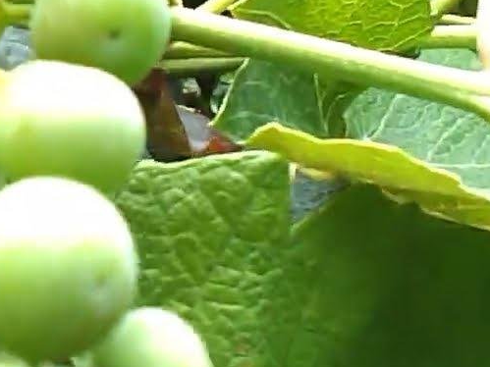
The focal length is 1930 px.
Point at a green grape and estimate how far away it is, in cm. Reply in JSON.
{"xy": [48, 267], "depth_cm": 18.7}
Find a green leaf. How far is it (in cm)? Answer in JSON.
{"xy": [349, 292], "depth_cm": 26.7}
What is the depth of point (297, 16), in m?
0.281
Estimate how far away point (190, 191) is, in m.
0.262
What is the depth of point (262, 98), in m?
0.291
